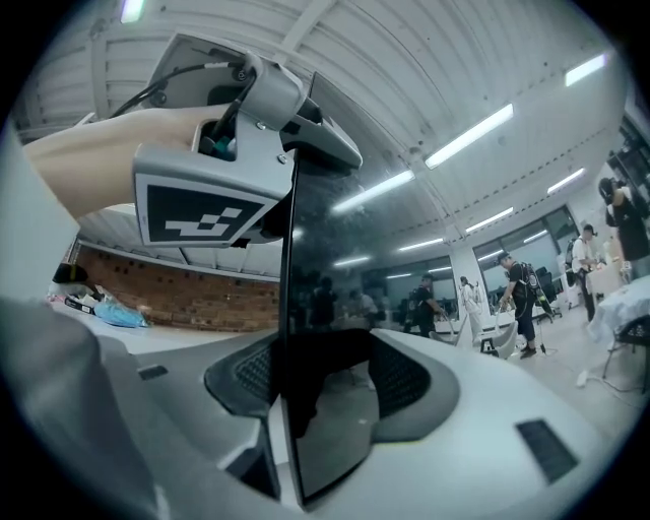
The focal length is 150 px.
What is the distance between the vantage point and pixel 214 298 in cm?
86.1

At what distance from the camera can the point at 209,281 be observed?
0.874 m

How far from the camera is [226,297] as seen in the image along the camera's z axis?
91.3cm

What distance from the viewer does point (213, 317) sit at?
818 millimetres

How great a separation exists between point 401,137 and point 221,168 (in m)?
2.107

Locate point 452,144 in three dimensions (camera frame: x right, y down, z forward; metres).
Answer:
(1.213, -1.102, 1.038)

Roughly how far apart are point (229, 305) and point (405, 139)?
2.360 m

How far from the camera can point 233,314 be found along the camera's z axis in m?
0.898

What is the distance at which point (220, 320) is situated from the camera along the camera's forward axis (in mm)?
838

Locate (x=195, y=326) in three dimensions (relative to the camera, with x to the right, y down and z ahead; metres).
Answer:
(-0.814, 0.423, 0.731)

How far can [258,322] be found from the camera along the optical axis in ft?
3.205

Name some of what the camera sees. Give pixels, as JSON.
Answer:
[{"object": "screen", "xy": [326, 304]}]

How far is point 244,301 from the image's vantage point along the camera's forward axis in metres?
0.971
